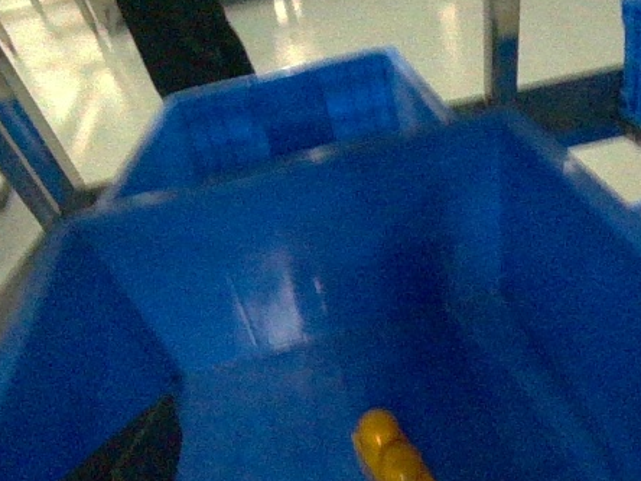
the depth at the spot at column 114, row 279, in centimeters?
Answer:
46.6 centimetres
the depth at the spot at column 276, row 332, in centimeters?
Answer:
51.2 centimetres
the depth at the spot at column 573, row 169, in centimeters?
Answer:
35.5 centimetres
